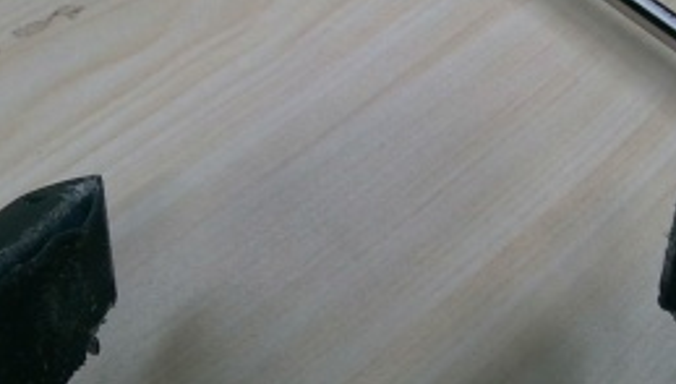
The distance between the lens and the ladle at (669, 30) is 0.140 m.
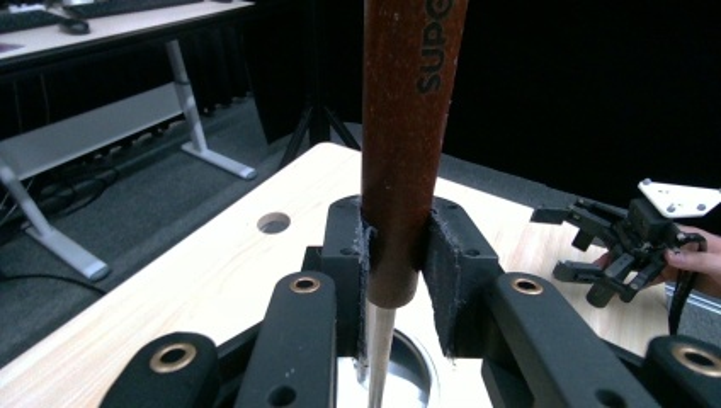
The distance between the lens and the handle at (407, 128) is 0.075 m.
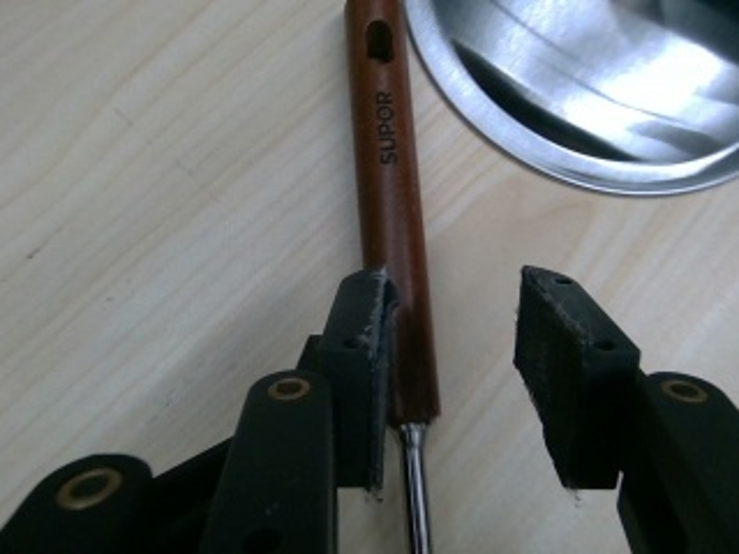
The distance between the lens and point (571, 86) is 0.156 m.
